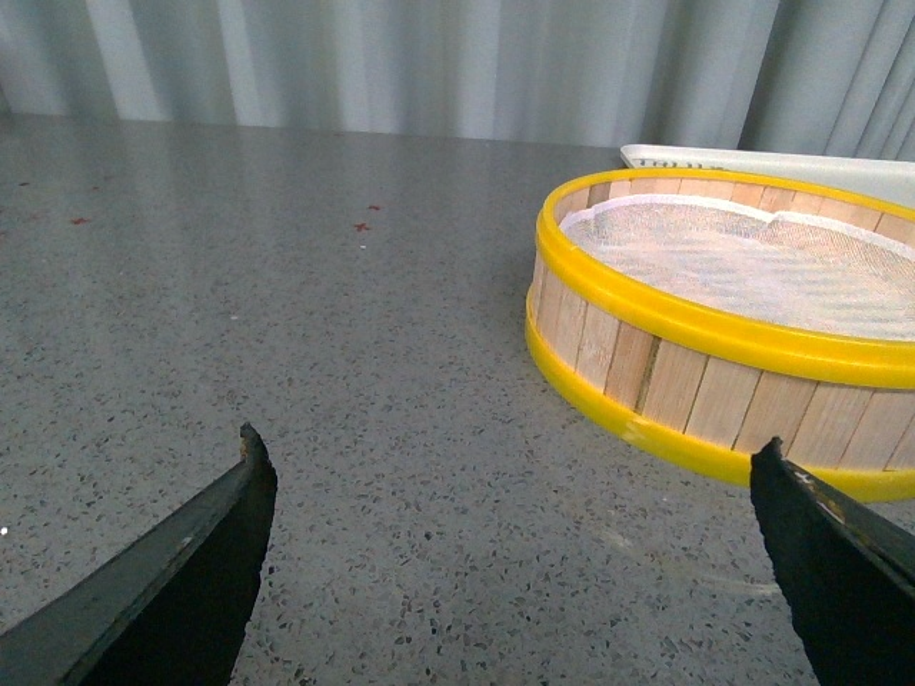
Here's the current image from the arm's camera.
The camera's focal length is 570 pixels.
How far to go forward till I'm level with the wooden steamer basket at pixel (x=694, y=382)? (in inches)

3.8 in.

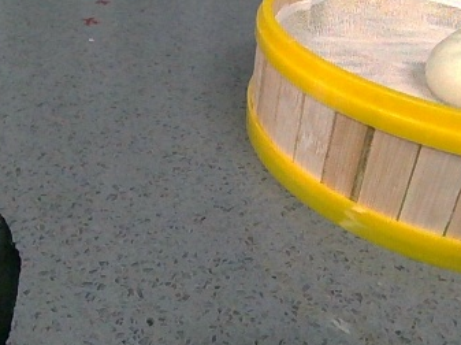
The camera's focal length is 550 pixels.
How far to go forward till I'm level with the wooden steamer basket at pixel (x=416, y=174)? (in inches)

3.7 in.

